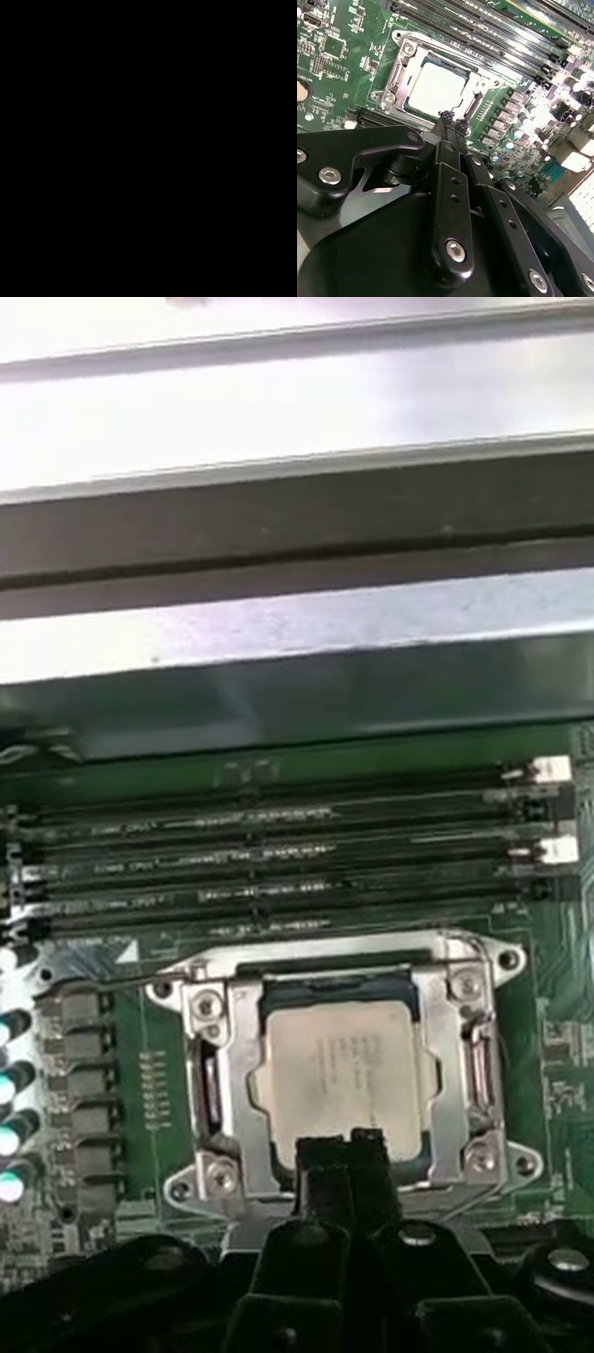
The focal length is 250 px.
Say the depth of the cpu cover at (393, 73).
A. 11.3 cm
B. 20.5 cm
B
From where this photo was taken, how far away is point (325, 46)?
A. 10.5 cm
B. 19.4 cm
B
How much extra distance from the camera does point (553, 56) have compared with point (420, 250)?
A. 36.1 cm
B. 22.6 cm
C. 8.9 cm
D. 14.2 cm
D
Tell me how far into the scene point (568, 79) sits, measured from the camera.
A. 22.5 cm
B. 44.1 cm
A
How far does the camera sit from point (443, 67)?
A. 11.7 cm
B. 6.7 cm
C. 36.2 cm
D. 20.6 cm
D
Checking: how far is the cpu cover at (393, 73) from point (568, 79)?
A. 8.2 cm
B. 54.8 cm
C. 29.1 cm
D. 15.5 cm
D
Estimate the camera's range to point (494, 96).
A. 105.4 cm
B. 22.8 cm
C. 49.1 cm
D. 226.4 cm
B
